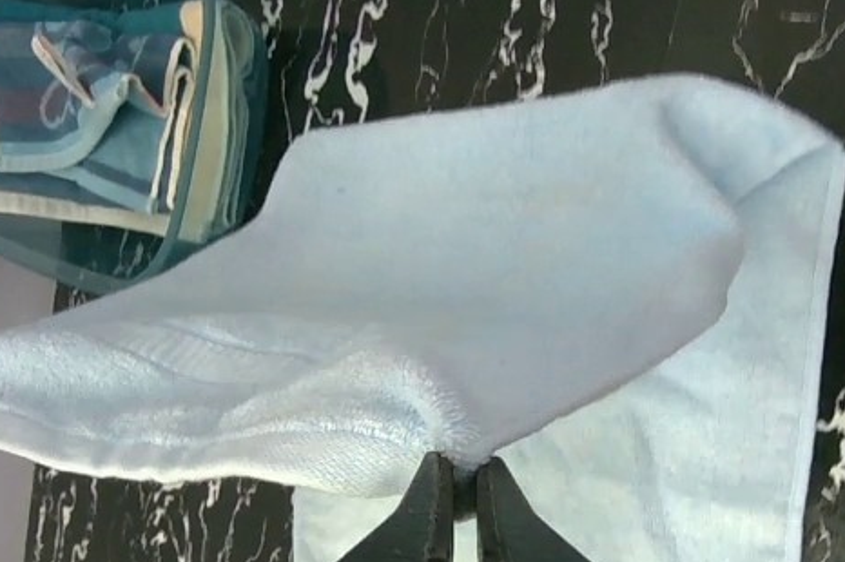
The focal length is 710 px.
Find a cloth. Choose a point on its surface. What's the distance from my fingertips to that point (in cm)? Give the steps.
Where the fingertips would meet: pixel (466, 470), depth ≈ 14.9 cm
Cloth: pixel (35, 89), depth ≈ 60.3 cm
Forward = object depth - fingertip depth = 60.3 - 14.9 = 45.4 cm
Right of the fingertips ≈ -37.6 cm
Down from the fingertips ≈ -26.7 cm
Straight-line distance = √(forward² + right² + down²) = √(45.4² + (-37.6)² + (-26.7)²) = 64.7 cm
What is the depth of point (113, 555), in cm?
63.8
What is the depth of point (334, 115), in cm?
48.9
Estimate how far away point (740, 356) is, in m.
0.337
